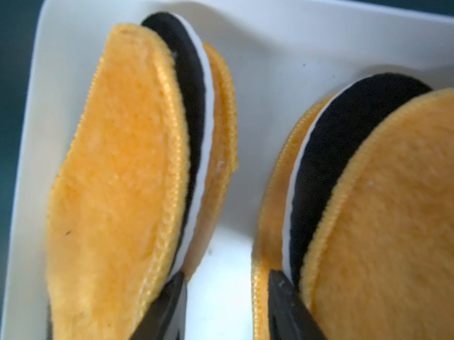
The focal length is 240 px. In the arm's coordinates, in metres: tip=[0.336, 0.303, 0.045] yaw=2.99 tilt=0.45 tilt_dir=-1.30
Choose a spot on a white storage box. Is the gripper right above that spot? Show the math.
White storage box: at (298, 44)
Going straight down, the gripper lands at: (238, 257)
Gap right in the picture ≈ 0.026 m
Gap up in the picture ≈ 0.096 m
Picture right, in the arm's axes = (cos(yaw), sin(yaw)) = (cos(2.99), sin(2.99)) = (-0.989, 0.151)
Picture up, in the arm's axes = (-sin(yaw), cos(yaw)) = (-0.151, -0.989)
Move = gap right * picture right + gap up * picture up = 0.026 * (-0.989, 0.151) + 0.096 * (-0.151, -0.989) = (-0.040, -0.091) m
New position = tip + move = (0.336, 0.303) + (-0.040, -0.091) = (0.296, 0.212) m
Length of the move = sqrt((-0.040)^2 + (-0.091)^2) = 0.099 m
Lined up (within 0.02 m)? 0.099 >= 0.02, so no
